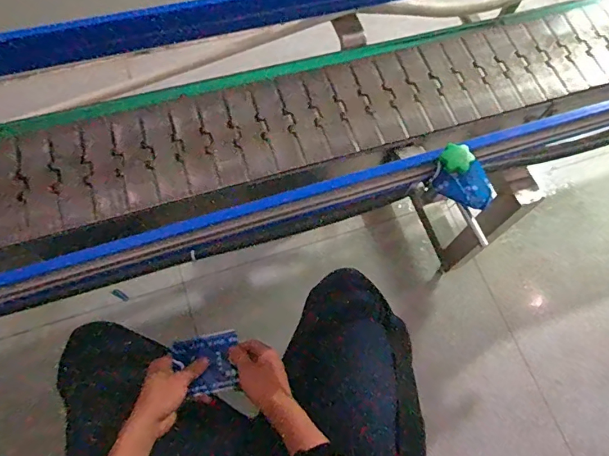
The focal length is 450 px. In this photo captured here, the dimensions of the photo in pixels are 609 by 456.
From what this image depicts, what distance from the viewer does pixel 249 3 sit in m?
0.64

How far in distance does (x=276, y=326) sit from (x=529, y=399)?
65.9cm

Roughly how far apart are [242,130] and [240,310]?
27.62 inches

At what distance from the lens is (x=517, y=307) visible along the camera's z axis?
4.210ft

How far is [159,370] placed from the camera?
609 millimetres

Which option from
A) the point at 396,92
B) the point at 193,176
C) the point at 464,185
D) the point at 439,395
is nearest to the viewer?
the point at 464,185

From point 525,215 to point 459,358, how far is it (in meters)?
0.46

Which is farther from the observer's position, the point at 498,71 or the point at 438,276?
the point at 438,276

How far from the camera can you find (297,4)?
2.177 feet

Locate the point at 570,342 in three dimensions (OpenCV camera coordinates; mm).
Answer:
(739, 318, 1234)

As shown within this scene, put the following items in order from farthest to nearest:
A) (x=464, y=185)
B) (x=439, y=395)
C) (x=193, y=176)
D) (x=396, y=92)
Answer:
(x=439, y=395)
(x=396, y=92)
(x=193, y=176)
(x=464, y=185)

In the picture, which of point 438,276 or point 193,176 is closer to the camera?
point 193,176

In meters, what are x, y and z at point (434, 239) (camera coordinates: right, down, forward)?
(0.341, 0.030, 1.172)

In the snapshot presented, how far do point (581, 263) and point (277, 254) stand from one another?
837 mm

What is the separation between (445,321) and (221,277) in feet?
2.06

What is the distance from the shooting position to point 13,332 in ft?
3.68

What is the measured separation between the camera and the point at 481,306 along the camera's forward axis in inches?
47.65

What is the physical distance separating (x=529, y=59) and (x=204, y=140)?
20.58 inches

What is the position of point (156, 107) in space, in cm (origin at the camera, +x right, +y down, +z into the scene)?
(-20.4, -16.7, 62.4)

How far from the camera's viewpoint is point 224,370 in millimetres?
639

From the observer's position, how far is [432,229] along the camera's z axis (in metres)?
1.14

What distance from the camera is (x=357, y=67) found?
0.67 metres
